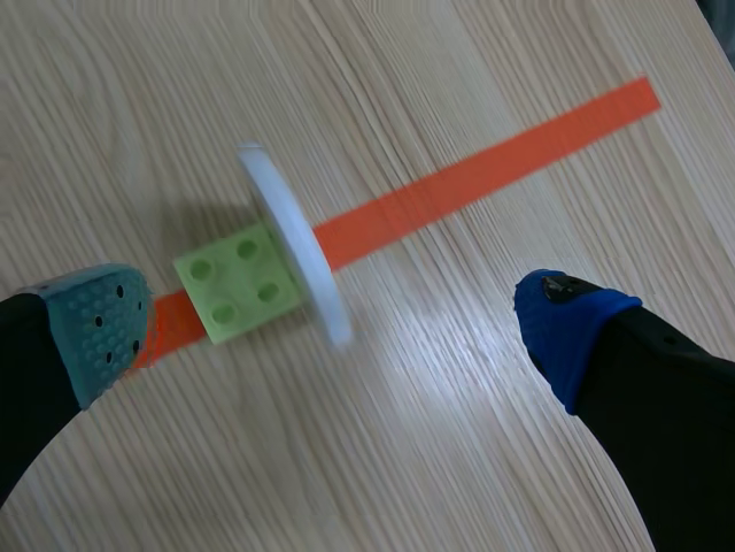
Tell me how far into the scene pixel (x=415, y=229) sits, measured from the camera.
approximately 19.5 cm
Tell me how far into the scene the small green block near (x=238, y=284) sits, measured from the camera.
approximately 15.1 cm
Tell me how far into the scene pixel (x=588, y=260) sits, measured from the camera.
approximately 21.3 cm
Tell me how far into the scene pixel (x=372, y=338) sits, measured from the camera.
approximately 18.3 cm
Tell me how far into the scene pixel (x=478, y=535) sits, measured from the camera.
approximately 18.0 cm
Tell me how far into the scene pixel (x=685, y=237) sits, measured from the camera.
approximately 23.0 cm
Give the 3D distance separating pixel (x=478, y=535) and pixel (x=372, y=338).
approximately 9.0 cm
How far away does pixel (x=250, y=59) sit from the point where this was shot?
approximately 18.9 cm
